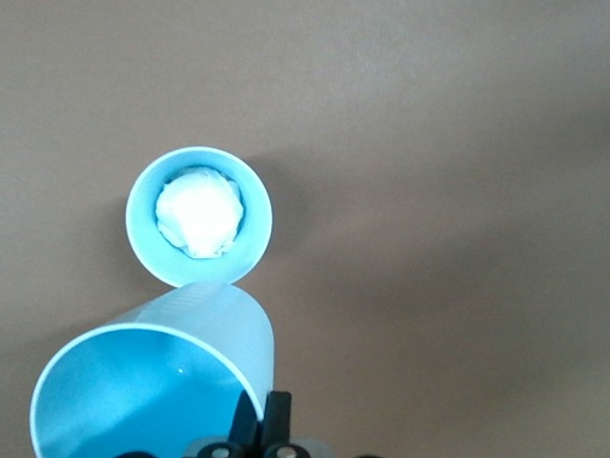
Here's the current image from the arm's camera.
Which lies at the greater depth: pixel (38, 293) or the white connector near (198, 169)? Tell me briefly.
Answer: The camera can't see the white connector from here.
Along the viewing direction, how far away is pixel (173, 444)? Roughly is fine. Tell me briefly.
Answer: Approximately 17 cm.
Point to the held cup.
Answer: (163, 376)
